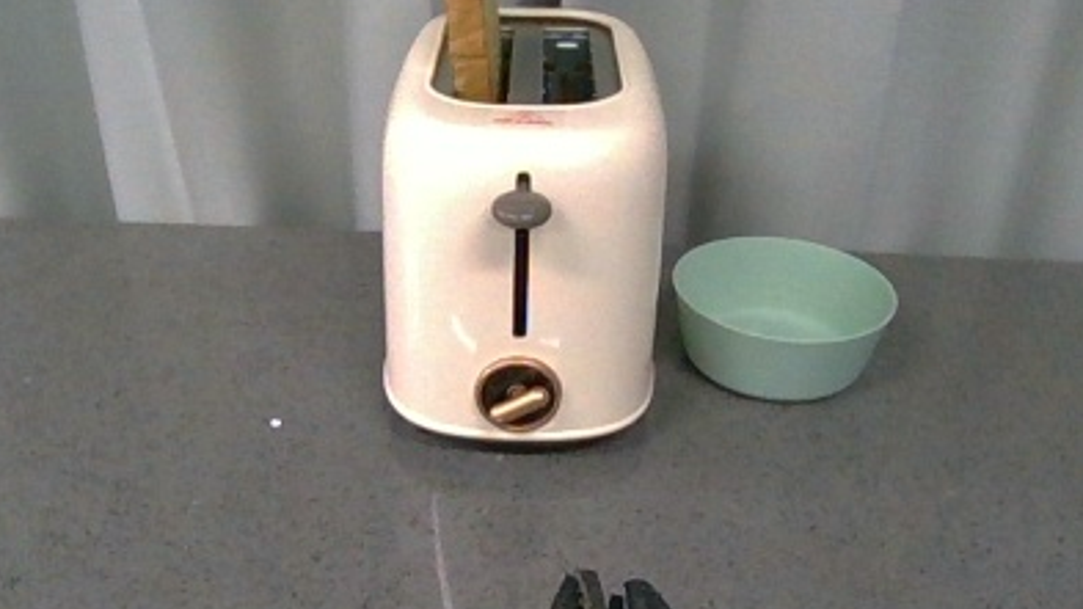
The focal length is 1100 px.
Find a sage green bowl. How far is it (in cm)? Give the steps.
Position in the image: (786, 315)
Edge pixels: (682, 319), (888, 319)
Size in pixels = 888 - 682 = 206 px
True size: about 11.5 cm
Distance = focal length * true size / size in pixels = 1100 * 11.5 / 206 = 61.4 cm
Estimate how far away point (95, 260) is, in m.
0.73
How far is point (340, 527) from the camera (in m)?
0.49
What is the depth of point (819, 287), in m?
0.64
